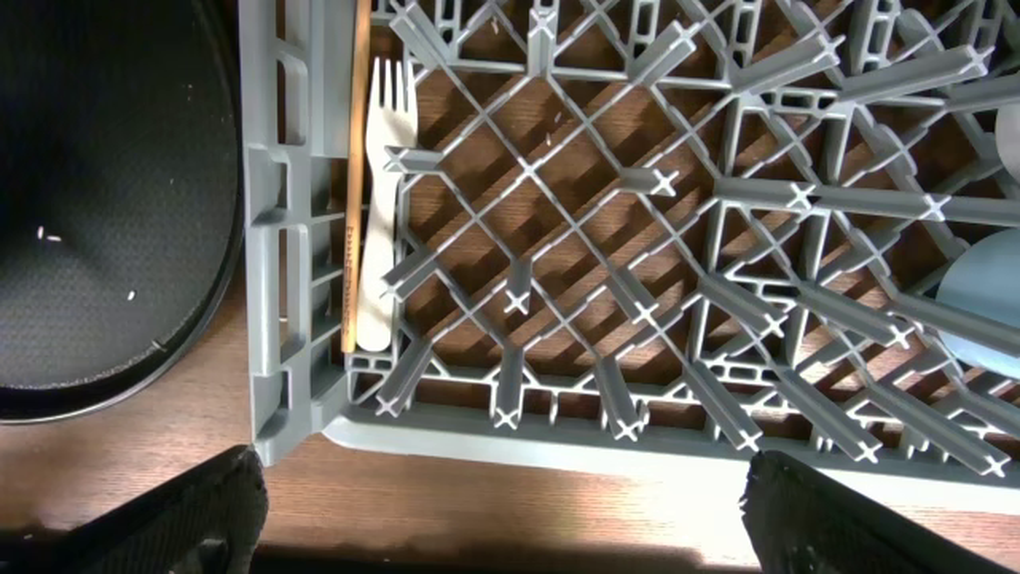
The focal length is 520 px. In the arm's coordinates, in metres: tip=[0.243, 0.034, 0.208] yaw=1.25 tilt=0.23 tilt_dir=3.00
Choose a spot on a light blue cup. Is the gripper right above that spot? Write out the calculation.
Light blue cup: at (980, 295)
Going straight down, the gripper lands at: (522, 280)
Gap right in the picture ≈ 0.227 m
Gap up in the picture ≈ -0.001 m
Picture right, in the arm's axes = (cos(yaw), sin(yaw)) = (cos(1.25), sin(1.25)) = (0.315, 0.949)
Picture up, in the arm's axes = (-sin(yaw), cos(yaw)) = (-0.949, 0.315)
Move = gap right × picture right + gap up × picture up = 0.227 × (0.315, 0.949) + (-0.001) × (-0.949, 0.315) = (0.072, 0.215) m
Goal = tip + move = (0.243, 0.034) + (0.072, 0.215) = (0.315, 0.249) m
Distance to move = √(0.072² + 0.215²) = 0.227 m
Lined up (within 0.02 m)? 0.227 ≥ 0.02, so no
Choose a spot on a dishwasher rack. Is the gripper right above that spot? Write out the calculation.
Dishwasher rack: at (305, 225)
Going straight down, the gripper lands at: (522, 280)
Gap right in the picture ≈ -0.096 m
Gap up in the picture ≈ 0.033 m
Picture right, in the arm's axes = (cos(yaw), sin(yaw)) = (cos(1.25), sin(1.25)) = (0.315, 0.949)
Picture up, in the arm's axes = (-sin(yaw), cos(yaw)) = (-0.949, 0.315)
Move = gap right × picture right + gap up × picture up = -0.096 × (0.315, 0.949) + 0.033 × (-0.949, 0.315) = (-0.062, -0.081) m
Goal = tip + move = (0.243, 0.034) + (-0.062, -0.081) = (0.181, -0.047) m
Distance to move = √((-0.062)² + (-0.081)²) = 0.102 m
Lined up (within 0.02 m)? 0.102 ≥ 0.02, so no
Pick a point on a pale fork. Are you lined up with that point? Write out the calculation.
Pale fork: at (380, 192)
Going straight down, the gripper lands at: (522, 280)
Gap right in the picture ≈ -0.077 m
Gap up in the picture ≈ 0.047 m
Picture right, in the arm's axes = (cos(yaw), sin(yaw)) = (cos(1.25), sin(1.25)) = (0.315, 0.949)
Picture up, in the arm's axes = (-sin(yaw), cos(yaw)) = (-0.949, 0.315)
Move = gap right × picture right + gap up × picture up = -0.077 × (0.315, 0.949) + 0.047 × (-0.949, 0.315) = (-0.069, -0.058) m
Goal = tip + move = (0.243, 0.034) + (-0.069, -0.058) = (0.174, -0.024) m
Distance to move = √((-0.069)² + (-0.058)²) = 0.090 m
Lined up (within 0.02 m)? 0.090 ≥ 0.02, so no
